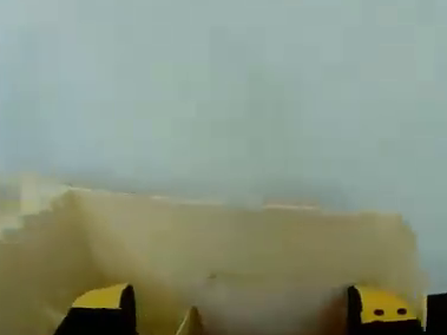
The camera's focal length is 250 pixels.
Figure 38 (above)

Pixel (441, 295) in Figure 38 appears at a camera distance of 17.8 cm.
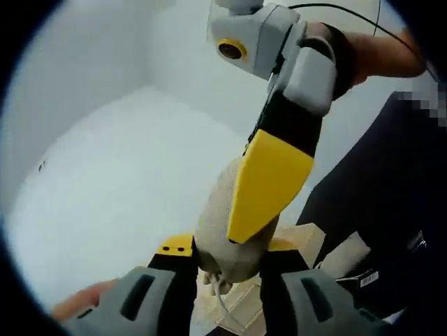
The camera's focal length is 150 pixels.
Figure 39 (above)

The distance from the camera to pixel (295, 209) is 67.9 cm.
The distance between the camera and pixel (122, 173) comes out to 63.7 cm.
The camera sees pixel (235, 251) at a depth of 7.2 cm.
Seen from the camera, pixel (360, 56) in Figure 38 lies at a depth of 14.9 cm.
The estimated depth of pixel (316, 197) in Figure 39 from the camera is 61.2 cm.
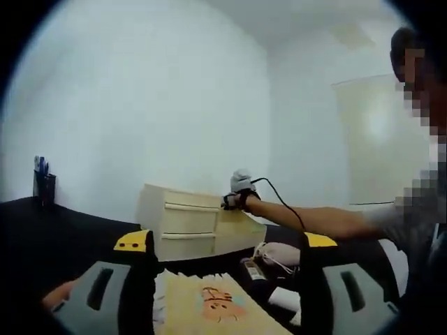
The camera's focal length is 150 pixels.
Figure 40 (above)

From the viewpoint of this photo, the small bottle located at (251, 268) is 19.7 cm away.
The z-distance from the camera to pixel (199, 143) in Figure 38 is 20.3 cm.
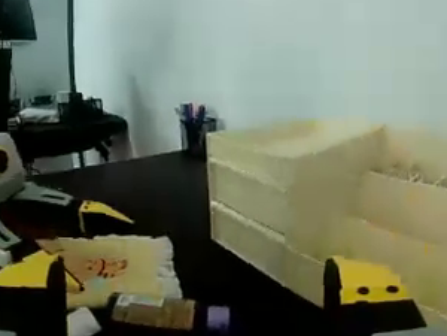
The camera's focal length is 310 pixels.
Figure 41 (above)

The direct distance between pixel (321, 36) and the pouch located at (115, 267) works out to 49.4 cm.
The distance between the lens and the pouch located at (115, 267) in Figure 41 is 32.1 cm.
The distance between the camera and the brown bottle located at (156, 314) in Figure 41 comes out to 24.8 cm.
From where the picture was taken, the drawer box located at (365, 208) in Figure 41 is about 36.4 cm away.
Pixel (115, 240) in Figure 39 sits 44.0 cm from the camera.
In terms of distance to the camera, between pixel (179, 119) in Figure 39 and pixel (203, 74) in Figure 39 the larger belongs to pixel (179, 119) in Figure 39.
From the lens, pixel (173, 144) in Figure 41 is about 107.1 cm away.
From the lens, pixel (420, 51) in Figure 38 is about 13.1 cm away.
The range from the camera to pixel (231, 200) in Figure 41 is 37.1 cm.
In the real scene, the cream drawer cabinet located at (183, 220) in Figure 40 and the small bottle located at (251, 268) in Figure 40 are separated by 15.6 cm, point to point.
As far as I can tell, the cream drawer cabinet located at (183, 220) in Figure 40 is 26.6 cm from the camera.
